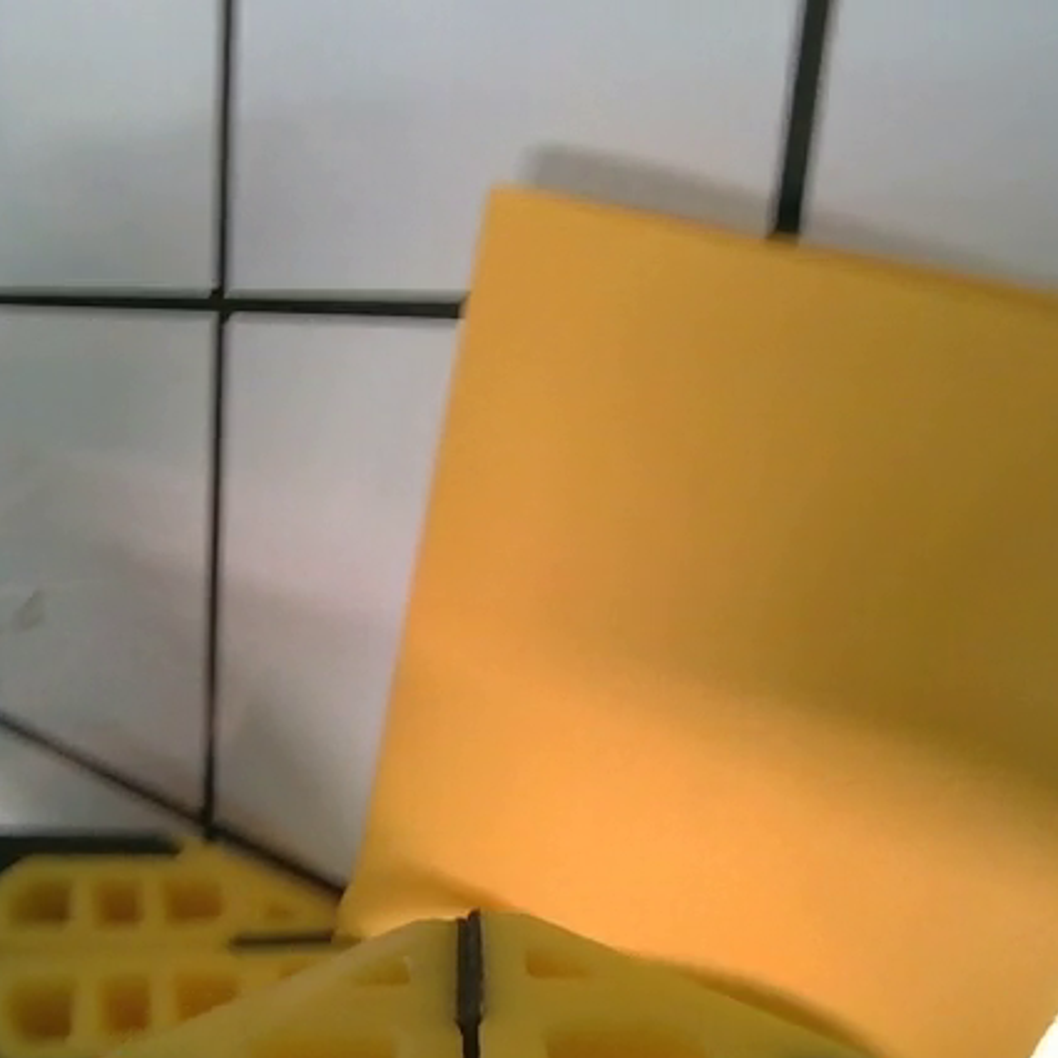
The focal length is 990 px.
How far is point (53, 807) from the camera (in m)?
0.232
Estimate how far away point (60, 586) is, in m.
0.217
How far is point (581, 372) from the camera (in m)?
0.132
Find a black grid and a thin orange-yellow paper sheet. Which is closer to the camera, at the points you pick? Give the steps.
Black grid: pixel (319, 304), depth ≈ 16.0 cm
Thin orange-yellow paper sheet: pixel (825, 670), depth ≈ 11.8 cm
Comparison: 11.8 < 16.0
Closer to the camera: thin orange-yellow paper sheet
